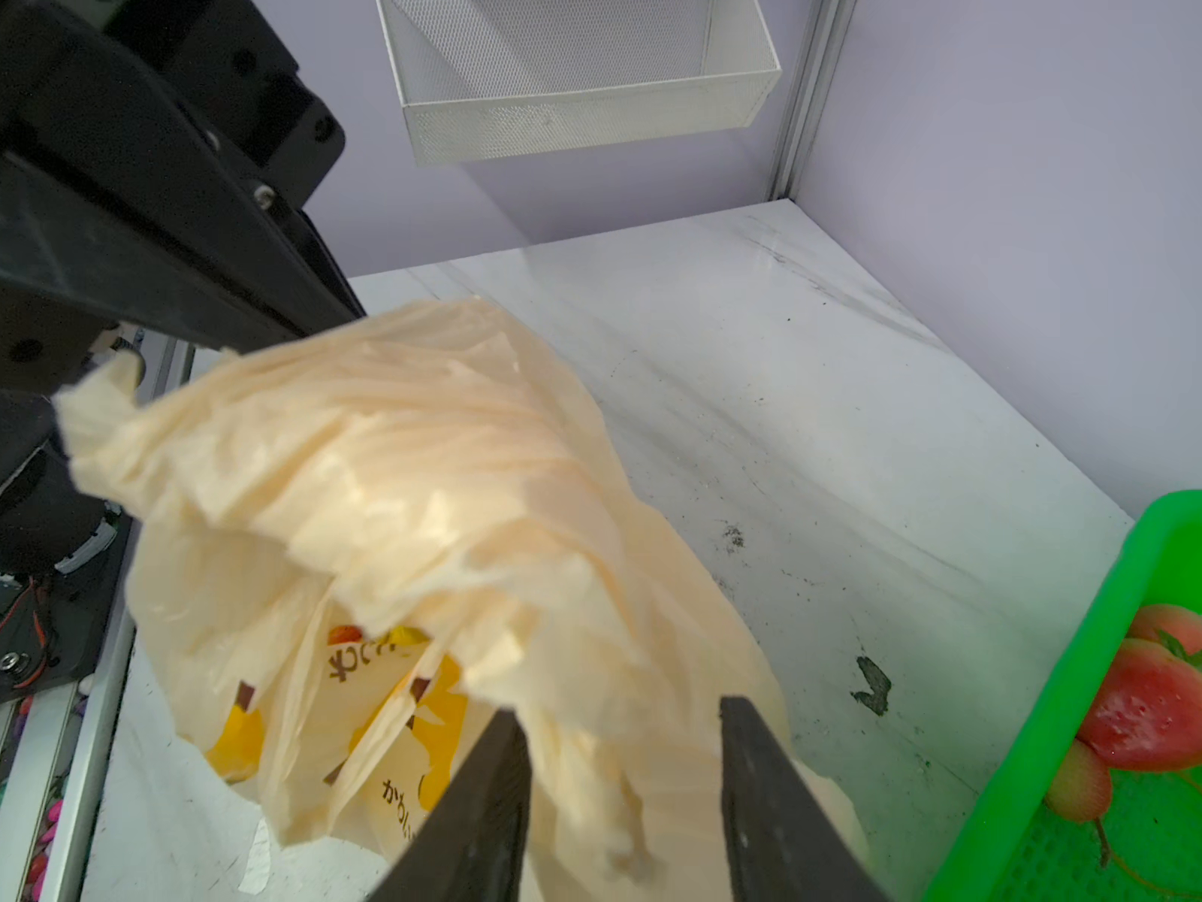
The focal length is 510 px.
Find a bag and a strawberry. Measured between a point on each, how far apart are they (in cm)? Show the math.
Bag: pixel (284, 490), depth ~ 7.2 cm
Strawberry: pixel (1080, 794), depth ~ 25.9 cm
Offset in the image plane ~ 32.8 cm
Depth offset = 25.9 - 7.2 = 18.7 cm
Straight-line distance = sqrt(offset in the image plane**2 + depth offset**2) = sqrt(32.8**2 + 18.7**2) = 37.8 cm
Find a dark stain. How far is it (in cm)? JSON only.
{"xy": [875, 700], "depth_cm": 31.5}
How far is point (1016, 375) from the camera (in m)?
0.479
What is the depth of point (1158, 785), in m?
0.286
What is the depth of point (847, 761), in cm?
29.4
